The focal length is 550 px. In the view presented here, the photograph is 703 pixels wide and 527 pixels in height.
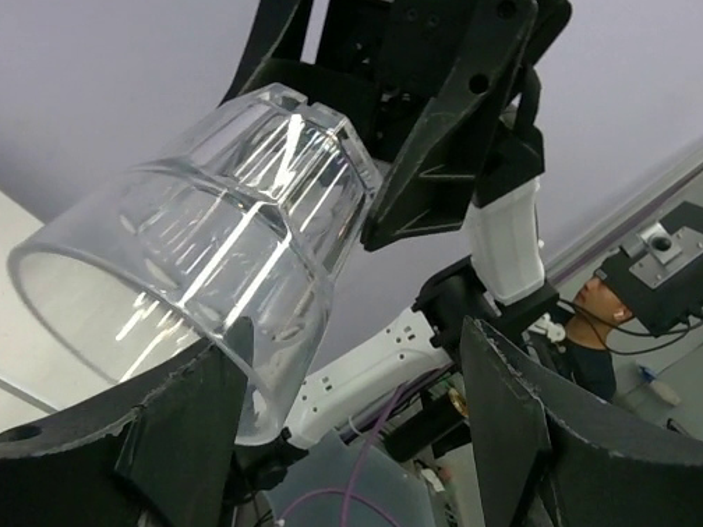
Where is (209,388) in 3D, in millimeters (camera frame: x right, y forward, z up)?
(-31, 122, -28)

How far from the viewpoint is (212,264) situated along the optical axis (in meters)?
0.124

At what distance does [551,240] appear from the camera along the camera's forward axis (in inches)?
34.51

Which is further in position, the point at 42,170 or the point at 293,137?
the point at 42,170

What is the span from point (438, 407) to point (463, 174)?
0.945m

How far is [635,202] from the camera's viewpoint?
843 millimetres

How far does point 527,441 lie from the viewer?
93 millimetres

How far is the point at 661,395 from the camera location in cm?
322.6

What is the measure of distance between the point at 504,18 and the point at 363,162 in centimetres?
9.5

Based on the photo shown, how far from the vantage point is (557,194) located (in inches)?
33.10

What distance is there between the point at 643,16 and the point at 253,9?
1.746ft

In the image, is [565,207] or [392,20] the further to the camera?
[565,207]

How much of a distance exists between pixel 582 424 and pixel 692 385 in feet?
12.192

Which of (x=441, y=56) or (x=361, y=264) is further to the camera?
(x=361, y=264)

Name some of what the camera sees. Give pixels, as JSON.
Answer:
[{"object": "person", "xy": [599, 308]}]

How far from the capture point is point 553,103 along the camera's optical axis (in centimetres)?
77.5

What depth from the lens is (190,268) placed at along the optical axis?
12.2 cm

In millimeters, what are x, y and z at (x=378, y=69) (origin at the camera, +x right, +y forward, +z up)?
(13, 248, 89)
